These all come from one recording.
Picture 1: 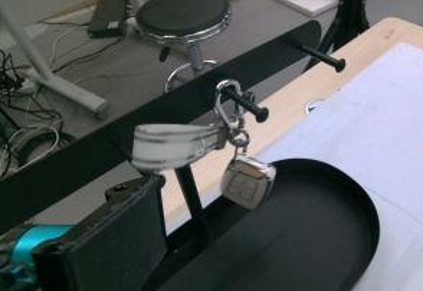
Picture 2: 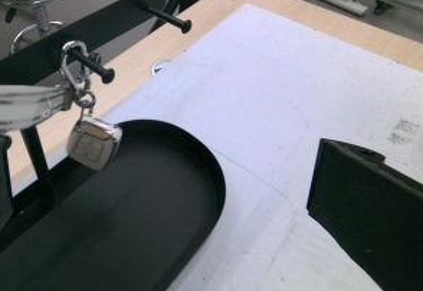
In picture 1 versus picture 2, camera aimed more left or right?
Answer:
left
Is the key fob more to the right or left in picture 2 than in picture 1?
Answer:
left
